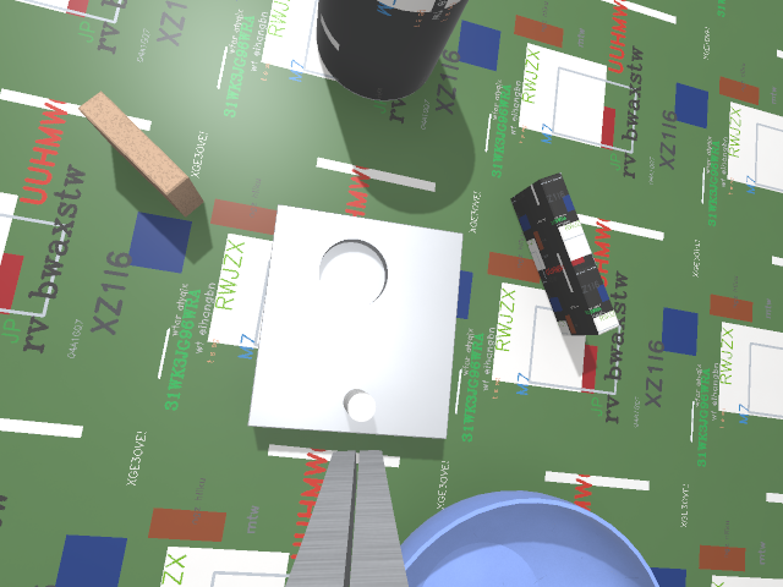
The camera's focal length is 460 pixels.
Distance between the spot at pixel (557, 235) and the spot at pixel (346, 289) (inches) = 4.8 inches
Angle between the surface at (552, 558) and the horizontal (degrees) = 31 deg
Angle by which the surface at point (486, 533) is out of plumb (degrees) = 61 deg
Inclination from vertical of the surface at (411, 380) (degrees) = 90 deg
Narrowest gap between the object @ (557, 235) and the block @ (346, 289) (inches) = 1.9 inches
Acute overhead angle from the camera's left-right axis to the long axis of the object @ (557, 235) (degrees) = 69 deg
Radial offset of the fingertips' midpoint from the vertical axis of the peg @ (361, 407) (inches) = 0.6 inches
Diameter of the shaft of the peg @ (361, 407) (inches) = 0.5 inches
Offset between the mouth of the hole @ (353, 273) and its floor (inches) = 0.3 inches
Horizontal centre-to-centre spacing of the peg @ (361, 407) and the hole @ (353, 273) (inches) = 2.6 inches
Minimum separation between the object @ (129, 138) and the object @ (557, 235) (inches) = 7.2 inches
